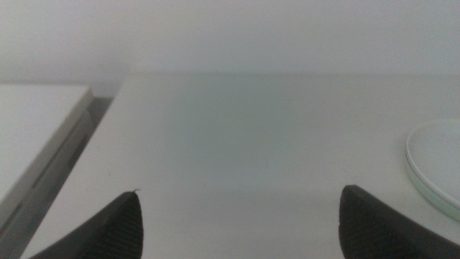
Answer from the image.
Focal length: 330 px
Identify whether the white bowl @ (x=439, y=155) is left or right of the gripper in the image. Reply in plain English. Pretty sure it's right.
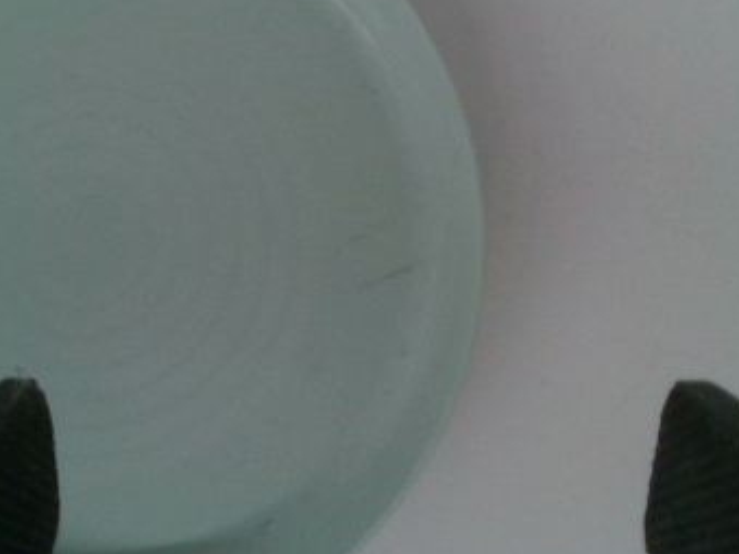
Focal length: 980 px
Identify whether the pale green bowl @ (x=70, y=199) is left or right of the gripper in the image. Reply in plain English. Pretty sure it's left.
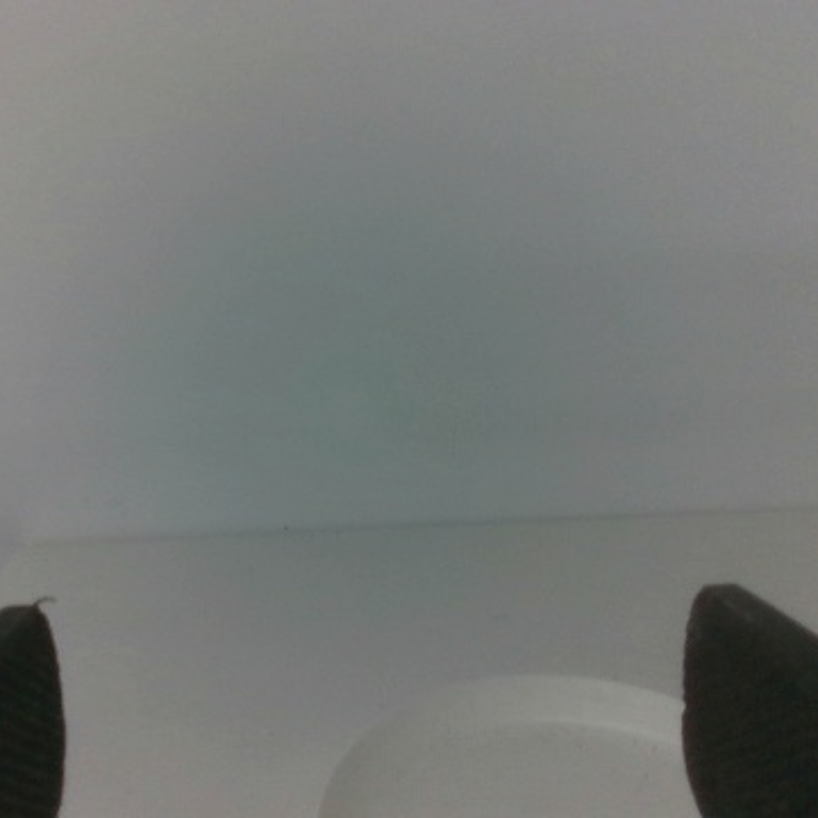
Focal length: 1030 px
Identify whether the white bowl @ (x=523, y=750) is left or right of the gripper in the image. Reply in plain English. Pretty sure it's right.
